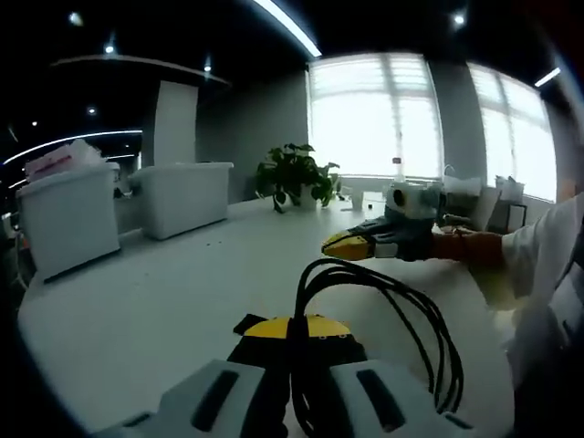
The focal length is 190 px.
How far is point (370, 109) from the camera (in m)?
1.966
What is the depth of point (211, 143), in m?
3.339
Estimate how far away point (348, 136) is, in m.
2.197
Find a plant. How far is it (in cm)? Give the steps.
Position in the image: (288, 169)
Edge pixels: (255, 178), (330, 178)
Apparent size = 330 - 255 = 75 px
Real size ≈ 34.7 cm
Distance = focal length · real size / apparent size = 190 · 34.7 / 75 = 87.9 cm
